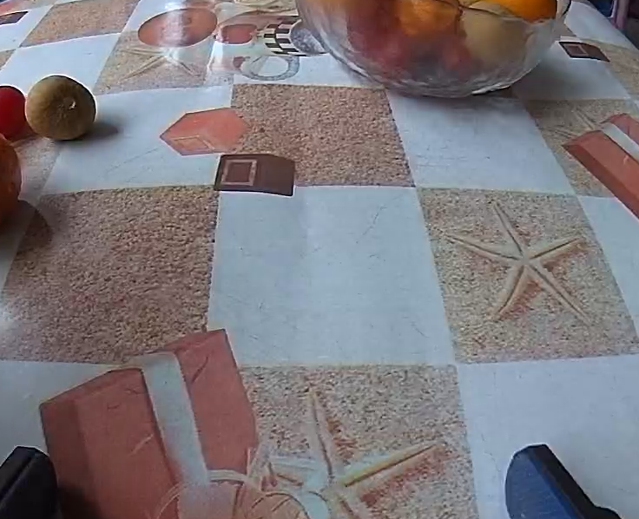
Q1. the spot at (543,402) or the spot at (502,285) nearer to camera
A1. the spot at (543,402)

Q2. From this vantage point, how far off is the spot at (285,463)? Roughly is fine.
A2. 0.11 metres

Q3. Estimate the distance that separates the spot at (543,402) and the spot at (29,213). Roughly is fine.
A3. 0.17 metres

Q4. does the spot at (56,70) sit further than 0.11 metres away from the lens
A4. yes

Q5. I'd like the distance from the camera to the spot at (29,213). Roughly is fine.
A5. 0.16 metres

